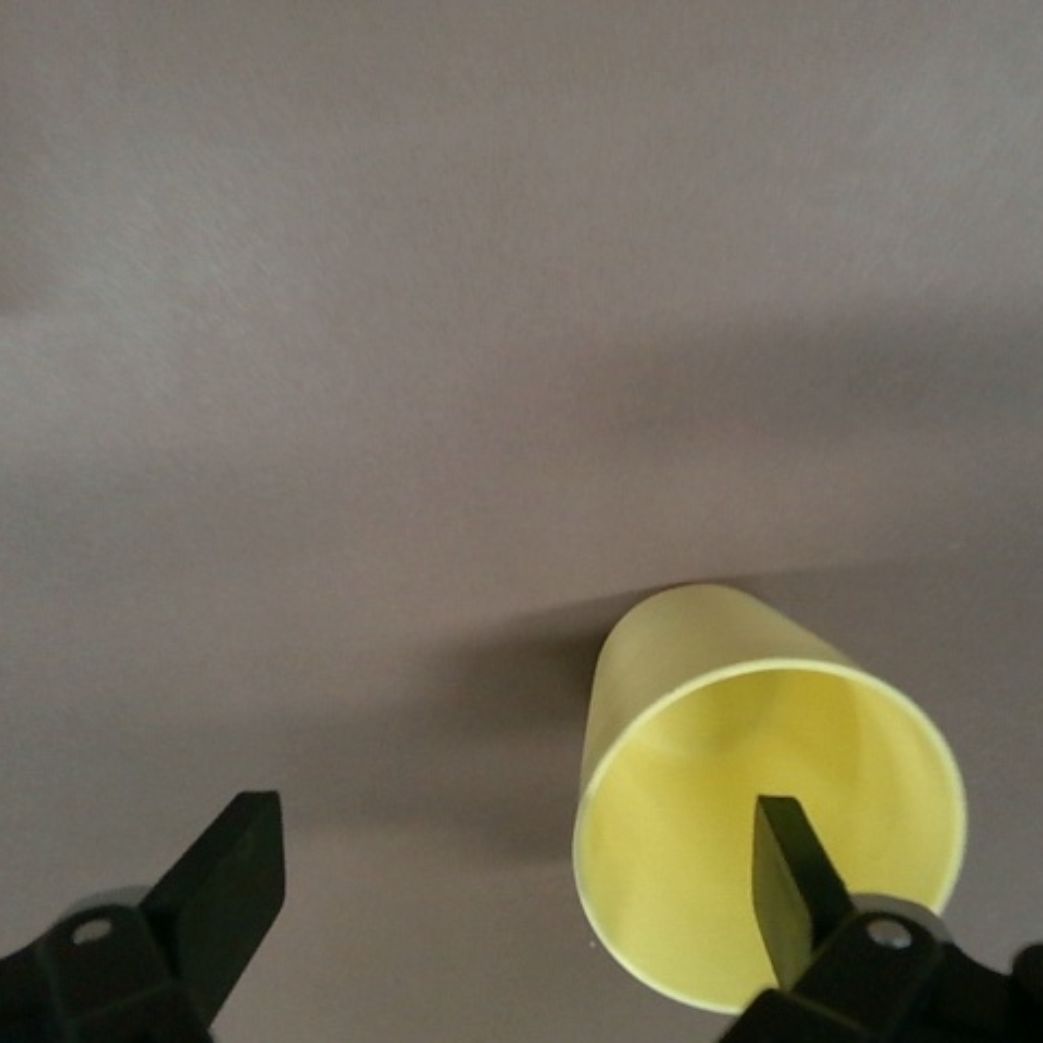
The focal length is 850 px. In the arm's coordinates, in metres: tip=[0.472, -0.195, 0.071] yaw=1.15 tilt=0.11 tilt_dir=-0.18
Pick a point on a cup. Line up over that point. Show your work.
Cup: at (724, 707)
Going straight down, the gripper lands at: (525, 698)
Offset right in the image ≈ 0.056 m
Offset up in the image ≈ -0.003 m
Image right, in the arm's axes = (cos(yaw), sin(yaw)) = (cos(1.15), sin(1.15)) = (0.408, 0.913)
Image up, in the arm's axes = (-sin(yaw), cos(yaw)) = (-0.913, 0.408)
Move = offset right × image right + offset up × image up = 0.056 × (0.408, 0.913) + (-0.003) × (-0.913, 0.408) = (0.026, 0.050) m
Target = tip + move = (0.472, -0.195) + (0.026, 0.050) = (0.498, -0.145) m
Length of the move = √(0.026² + 0.050²) = 0.056 m
Lined up already (within 0.02 m)? 0.056 ≥ 0.02, so no
